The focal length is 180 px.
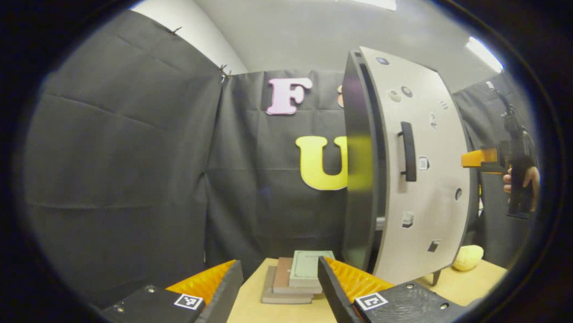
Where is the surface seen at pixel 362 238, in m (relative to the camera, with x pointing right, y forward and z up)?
(0.227, 0.427, -0.249)

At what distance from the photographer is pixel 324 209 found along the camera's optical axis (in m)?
0.91

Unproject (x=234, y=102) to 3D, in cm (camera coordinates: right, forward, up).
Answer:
(-37.0, 114.5, 48.9)

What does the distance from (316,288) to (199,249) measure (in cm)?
68.7

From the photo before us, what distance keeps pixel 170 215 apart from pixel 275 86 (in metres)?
1.14

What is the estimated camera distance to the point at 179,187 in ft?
2.42

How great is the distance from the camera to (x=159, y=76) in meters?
0.58

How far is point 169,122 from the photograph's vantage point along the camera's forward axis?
69.4 cm

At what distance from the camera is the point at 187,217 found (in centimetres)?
74.7

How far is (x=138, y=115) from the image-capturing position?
1.660 ft

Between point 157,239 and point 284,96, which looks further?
point 284,96

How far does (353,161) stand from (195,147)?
814 mm

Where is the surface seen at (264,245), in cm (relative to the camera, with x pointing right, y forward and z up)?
(-12.5, 89.4, -54.9)

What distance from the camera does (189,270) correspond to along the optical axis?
0.64 metres

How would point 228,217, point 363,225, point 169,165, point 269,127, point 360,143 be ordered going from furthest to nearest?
point 269,127 → point 228,217 → point 169,165 → point 360,143 → point 363,225

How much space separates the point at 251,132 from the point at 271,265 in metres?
0.87

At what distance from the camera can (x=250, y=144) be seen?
1046 millimetres

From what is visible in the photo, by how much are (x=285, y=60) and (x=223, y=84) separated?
1597 mm

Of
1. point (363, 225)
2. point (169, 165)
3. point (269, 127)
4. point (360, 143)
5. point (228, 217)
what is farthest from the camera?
point (269, 127)

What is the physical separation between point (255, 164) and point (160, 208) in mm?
596

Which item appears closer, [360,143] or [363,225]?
[363,225]

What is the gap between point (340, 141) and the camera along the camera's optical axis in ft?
3.24

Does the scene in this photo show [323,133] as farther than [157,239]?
Yes
